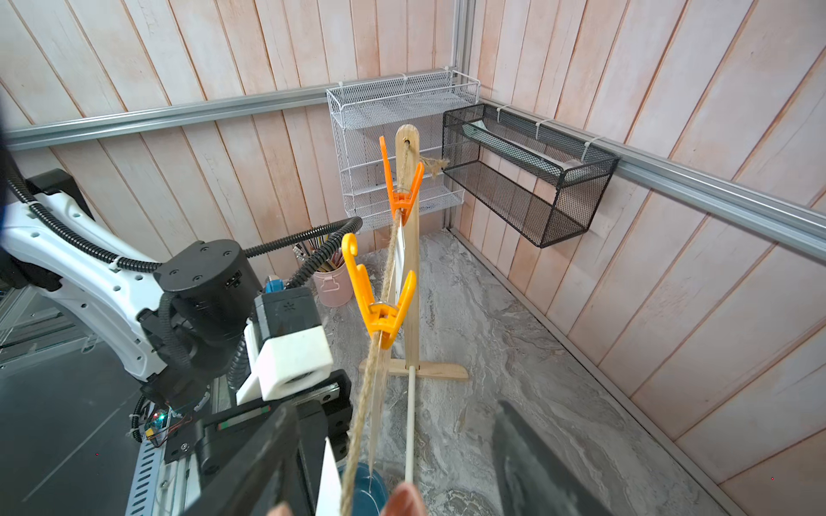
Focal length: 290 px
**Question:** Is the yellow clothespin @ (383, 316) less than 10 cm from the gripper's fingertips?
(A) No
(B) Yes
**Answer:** B

